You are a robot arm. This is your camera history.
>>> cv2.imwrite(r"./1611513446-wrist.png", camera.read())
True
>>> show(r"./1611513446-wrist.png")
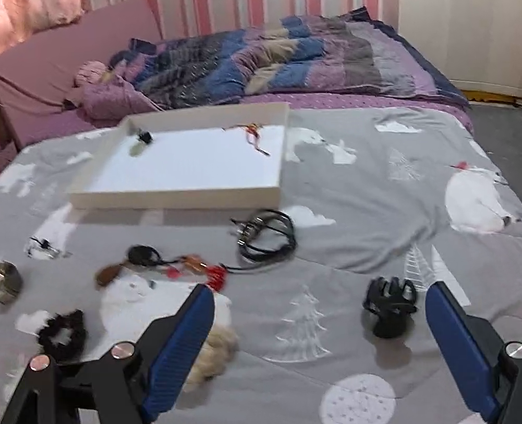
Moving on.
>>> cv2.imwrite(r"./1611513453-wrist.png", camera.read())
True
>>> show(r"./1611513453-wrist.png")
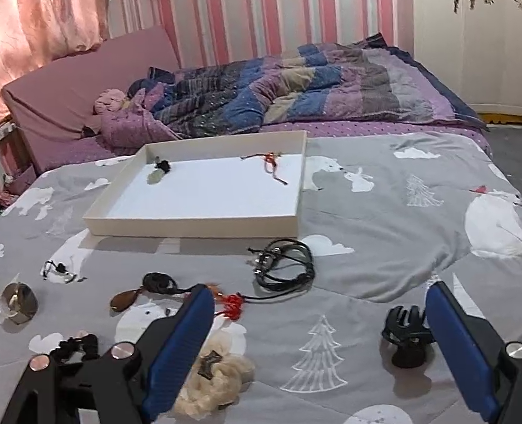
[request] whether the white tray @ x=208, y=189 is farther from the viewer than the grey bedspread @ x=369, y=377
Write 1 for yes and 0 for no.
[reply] 1
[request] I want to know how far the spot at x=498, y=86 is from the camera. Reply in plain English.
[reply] The z-distance from the camera to the spot at x=498, y=86 is 194.5 cm.
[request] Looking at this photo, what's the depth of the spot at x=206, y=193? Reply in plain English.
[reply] The range from the camera to the spot at x=206, y=193 is 49.7 cm.
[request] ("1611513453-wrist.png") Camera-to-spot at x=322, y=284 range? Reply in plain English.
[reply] The spot at x=322, y=284 is at a depth of 32.3 cm.
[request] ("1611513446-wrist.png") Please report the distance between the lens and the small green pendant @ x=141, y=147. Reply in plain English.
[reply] The small green pendant @ x=141, y=147 appears at a camera distance of 54.3 cm.
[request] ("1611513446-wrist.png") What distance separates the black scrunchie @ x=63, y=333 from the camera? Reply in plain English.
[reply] The range from the camera to the black scrunchie @ x=63, y=333 is 28.9 cm.
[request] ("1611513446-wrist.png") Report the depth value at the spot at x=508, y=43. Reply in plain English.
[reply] The z-distance from the camera to the spot at x=508, y=43 is 177.3 cm.
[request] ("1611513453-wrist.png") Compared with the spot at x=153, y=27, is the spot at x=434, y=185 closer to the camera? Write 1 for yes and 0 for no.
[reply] 1
